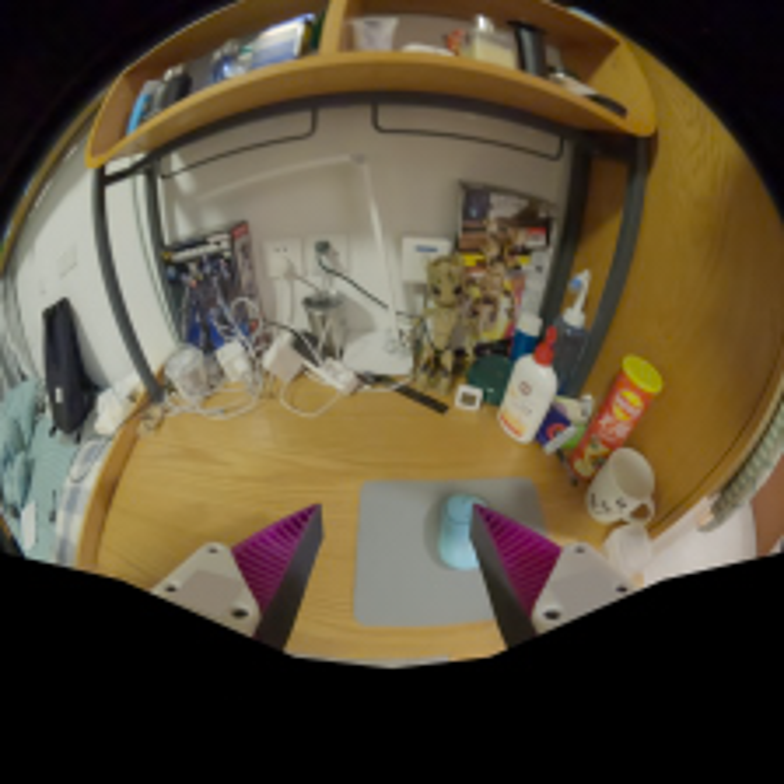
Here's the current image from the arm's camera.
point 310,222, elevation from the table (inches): 11.1
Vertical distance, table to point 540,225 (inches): 12.2
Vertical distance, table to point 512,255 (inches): 9.5
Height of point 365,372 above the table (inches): 0.8
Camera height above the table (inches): 15.4
